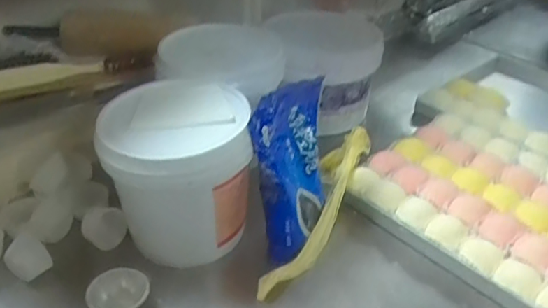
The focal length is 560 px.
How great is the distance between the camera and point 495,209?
2.596 feet

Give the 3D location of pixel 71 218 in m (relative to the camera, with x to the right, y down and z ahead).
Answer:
(-0.275, 0.087, 0.757)

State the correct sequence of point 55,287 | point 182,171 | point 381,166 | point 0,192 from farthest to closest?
point 381,166 > point 0,192 > point 55,287 > point 182,171

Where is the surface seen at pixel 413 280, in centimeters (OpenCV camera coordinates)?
(18.2, 16.5, 72.6)

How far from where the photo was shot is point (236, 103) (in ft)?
2.31

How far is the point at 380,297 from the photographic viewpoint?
0.70 m

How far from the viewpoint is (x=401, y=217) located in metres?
0.77

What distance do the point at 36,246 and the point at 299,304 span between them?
0.33m

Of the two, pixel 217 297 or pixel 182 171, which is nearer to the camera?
pixel 182 171

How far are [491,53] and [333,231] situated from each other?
0.51 meters

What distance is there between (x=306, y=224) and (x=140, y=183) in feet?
0.76

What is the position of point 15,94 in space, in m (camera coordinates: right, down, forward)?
(-0.407, -0.093, 0.878)

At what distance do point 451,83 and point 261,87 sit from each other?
1.529 feet

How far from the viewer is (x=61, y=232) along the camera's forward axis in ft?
2.46

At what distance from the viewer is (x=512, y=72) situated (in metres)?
1.09

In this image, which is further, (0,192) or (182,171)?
(0,192)

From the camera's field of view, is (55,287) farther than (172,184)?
Yes

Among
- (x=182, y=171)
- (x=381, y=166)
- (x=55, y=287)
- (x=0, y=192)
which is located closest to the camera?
(x=182, y=171)

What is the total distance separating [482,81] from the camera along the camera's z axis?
1.10 meters

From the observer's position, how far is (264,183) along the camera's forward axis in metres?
0.71

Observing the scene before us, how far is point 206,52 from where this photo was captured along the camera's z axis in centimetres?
78.0

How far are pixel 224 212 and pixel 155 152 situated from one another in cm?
12.2

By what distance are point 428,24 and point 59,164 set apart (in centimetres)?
69.5
